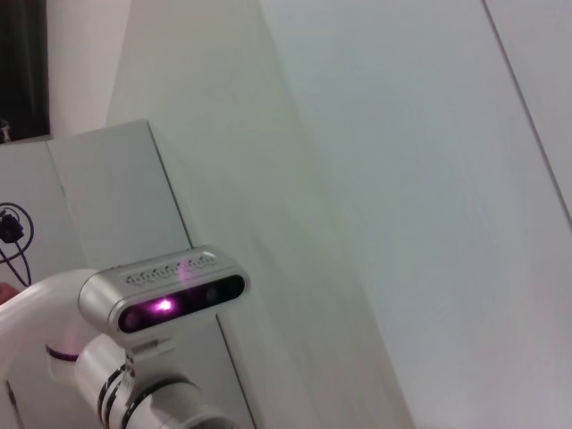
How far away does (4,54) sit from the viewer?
2818 mm

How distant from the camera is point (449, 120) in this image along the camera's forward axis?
0.59 meters

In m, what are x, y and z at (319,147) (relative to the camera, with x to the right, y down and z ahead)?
(0.042, -0.104, 0.826)

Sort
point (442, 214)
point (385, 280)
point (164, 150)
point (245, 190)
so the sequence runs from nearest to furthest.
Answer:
point (442, 214) → point (385, 280) → point (245, 190) → point (164, 150)

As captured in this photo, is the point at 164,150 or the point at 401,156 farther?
the point at 164,150

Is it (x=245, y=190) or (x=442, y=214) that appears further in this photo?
(x=245, y=190)

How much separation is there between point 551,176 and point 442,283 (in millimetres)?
213

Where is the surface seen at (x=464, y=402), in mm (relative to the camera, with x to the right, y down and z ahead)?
(222, 240, 703)

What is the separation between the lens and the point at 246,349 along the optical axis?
4.548ft

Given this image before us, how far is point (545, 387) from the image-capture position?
1.892 ft

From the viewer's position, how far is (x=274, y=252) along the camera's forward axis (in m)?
1.11

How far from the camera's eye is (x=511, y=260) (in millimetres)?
568

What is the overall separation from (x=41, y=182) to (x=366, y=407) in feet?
3.12

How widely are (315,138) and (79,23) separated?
1.40m

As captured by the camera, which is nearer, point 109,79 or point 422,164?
point 422,164

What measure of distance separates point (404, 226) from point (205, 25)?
62.2 cm

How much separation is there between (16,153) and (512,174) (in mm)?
1218

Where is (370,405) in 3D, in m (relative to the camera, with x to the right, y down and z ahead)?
(0.140, 0.338, 0.973)

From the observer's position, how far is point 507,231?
22.17 inches

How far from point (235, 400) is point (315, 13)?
1.22m

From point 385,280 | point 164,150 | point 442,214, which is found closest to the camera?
point 442,214

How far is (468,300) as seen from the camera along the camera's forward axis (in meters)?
0.64

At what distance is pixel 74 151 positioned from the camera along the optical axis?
140.7 cm
